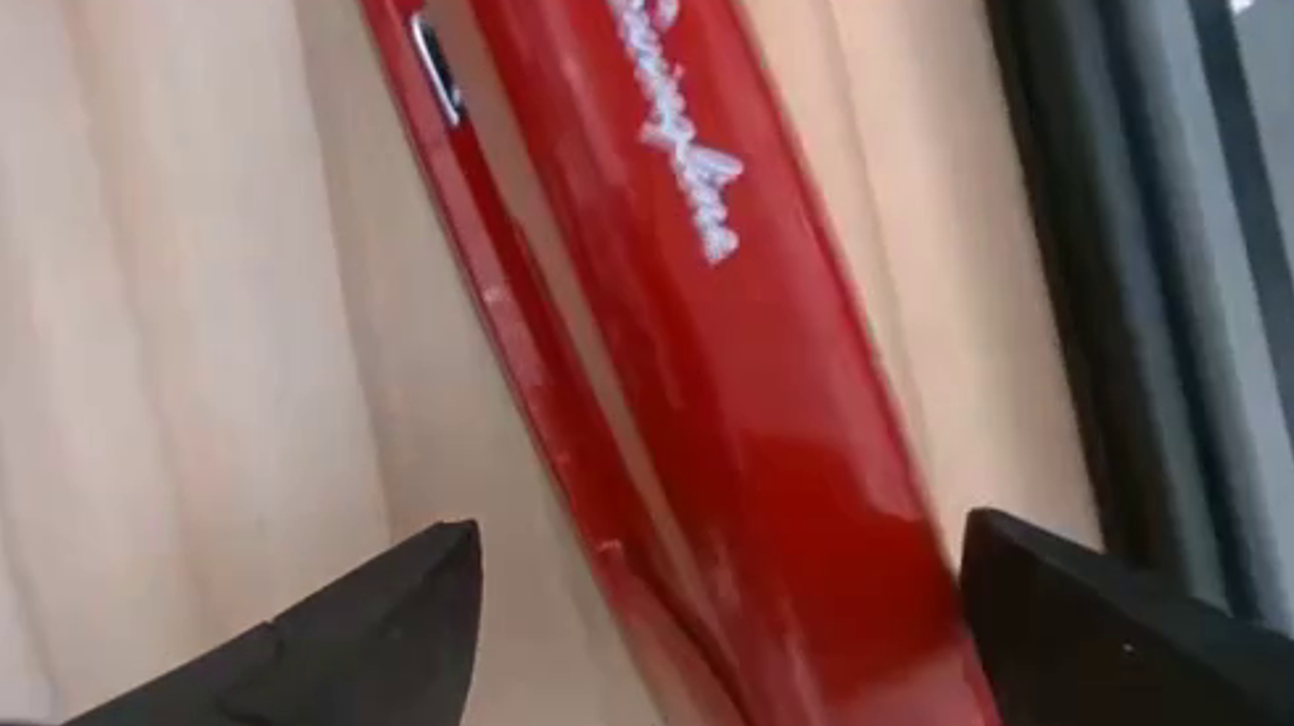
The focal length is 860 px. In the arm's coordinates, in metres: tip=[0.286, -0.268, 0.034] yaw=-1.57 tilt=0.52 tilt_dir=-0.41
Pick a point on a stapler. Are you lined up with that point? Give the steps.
Stapler: pixel (709, 373)
Going straight down, the gripper lands at: (728, 546)
Gap right in the image ≈ -0.008 m
Gap up in the image ≈ 0.019 m
Image right, in the arm's axes = (cos(yaw), sin(yaw)) = (cos(-1.57), sin(-1.57)) = (0.001, -1.000)
Image up, in the arm's axes = (-sin(yaw), cos(yaw)) = (1.000, 0.001)
Move = gap right × image right + gap up × image up = -0.008 × (0.001, -1.000) + 0.019 × (1.000, 0.001) = (0.019, 0.008) m
Target = tip + move = (0.286, -0.268) + (0.019, 0.008) = (0.305, -0.260) m
Length of the move = √(0.019² + 0.008²) = 0.021 m
Lined up (within 0.02 m)? 0.021 ≥ 0.02, so no
